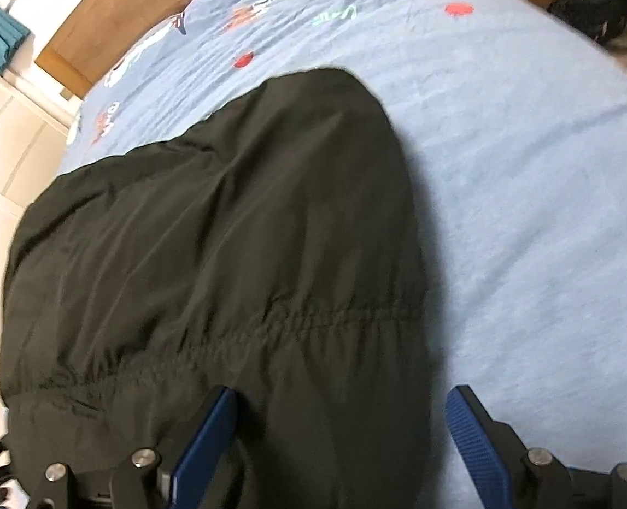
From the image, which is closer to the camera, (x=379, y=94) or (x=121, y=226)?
(x=121, y=226)

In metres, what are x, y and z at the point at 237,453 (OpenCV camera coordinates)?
(-0.030, 0.072, 0.106)

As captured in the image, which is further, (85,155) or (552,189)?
(85,155)

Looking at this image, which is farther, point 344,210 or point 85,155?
point 85,155

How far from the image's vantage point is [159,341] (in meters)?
0.137

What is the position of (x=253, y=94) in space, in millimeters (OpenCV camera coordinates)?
(-42, -110, 207)

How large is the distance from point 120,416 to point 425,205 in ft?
0.743

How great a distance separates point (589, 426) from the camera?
0.374 ft

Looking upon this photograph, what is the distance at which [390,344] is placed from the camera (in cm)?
13.0

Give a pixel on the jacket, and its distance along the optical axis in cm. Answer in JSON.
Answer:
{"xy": [215, 269], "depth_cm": 14.2}

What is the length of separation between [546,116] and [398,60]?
178 mm

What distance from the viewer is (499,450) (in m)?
0.064

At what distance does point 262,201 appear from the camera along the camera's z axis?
0.153m

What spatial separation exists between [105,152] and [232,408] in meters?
0.844

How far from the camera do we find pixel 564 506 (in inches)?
1.55

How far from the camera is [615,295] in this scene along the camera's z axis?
0.446 ft

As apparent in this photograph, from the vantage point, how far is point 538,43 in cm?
25.4

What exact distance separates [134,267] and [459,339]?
0.606 ft
